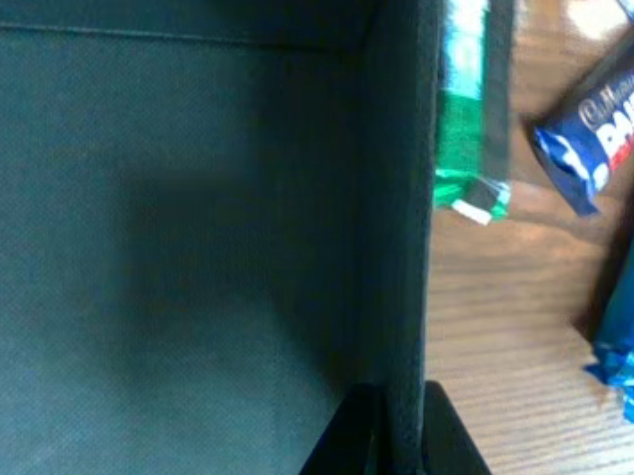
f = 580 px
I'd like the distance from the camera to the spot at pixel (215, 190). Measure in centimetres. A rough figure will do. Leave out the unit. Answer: 17
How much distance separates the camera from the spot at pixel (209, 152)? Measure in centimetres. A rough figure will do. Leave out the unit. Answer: 16
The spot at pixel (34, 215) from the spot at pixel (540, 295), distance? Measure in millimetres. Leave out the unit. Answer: 169
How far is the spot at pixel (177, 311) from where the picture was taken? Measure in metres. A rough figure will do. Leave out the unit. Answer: 0.16
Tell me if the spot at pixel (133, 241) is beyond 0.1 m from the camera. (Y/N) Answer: Y
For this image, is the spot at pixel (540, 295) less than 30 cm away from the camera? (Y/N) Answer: Y
